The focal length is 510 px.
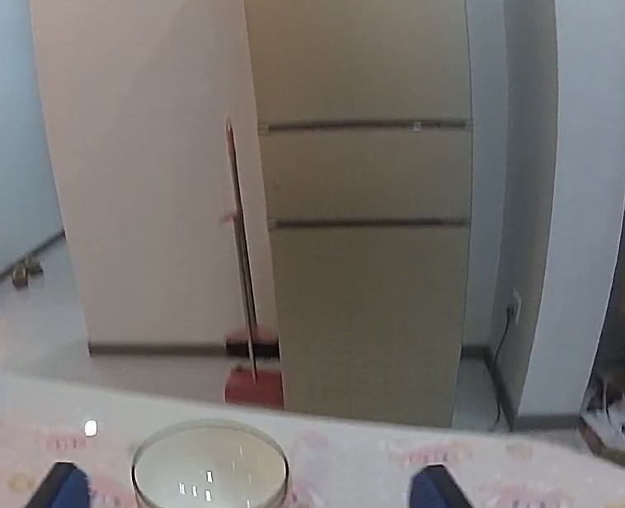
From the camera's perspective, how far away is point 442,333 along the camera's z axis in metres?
1.35

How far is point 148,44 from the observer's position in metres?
1.62

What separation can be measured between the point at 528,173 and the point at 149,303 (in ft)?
4.88

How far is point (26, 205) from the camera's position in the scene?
3.30m

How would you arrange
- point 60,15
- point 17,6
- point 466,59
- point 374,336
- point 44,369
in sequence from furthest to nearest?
point 17,6
point 44,369
point 60,15
point 374,336
point 466,59

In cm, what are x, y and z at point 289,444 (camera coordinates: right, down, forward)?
(-2.2, 19.5, 49.4)

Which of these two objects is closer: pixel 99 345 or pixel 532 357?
pixel 532 357

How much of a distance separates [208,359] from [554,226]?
4.640ft

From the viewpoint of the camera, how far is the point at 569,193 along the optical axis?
1263 millimetres

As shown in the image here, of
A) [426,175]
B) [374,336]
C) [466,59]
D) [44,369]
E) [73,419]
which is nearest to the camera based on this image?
[73,419]

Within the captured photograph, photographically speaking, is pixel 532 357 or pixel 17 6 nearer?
pixel 532 357

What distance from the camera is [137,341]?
204.5cm

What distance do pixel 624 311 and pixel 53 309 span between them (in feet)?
8.94

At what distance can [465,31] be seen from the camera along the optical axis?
3.563 ft

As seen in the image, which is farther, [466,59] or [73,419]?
[466,59]

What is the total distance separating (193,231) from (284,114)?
791 mm

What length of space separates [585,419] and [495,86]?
1.17m

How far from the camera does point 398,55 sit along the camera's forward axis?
3.681 feet

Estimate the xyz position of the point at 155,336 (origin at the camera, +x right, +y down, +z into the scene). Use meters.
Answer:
(-0.655, 0.339, 2.025)

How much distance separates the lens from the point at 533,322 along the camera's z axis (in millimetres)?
1433

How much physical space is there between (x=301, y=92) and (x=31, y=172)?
9.803 ft

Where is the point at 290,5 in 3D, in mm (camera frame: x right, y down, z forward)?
(-35, -592, 1099)

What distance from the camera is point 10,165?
308.7 cm
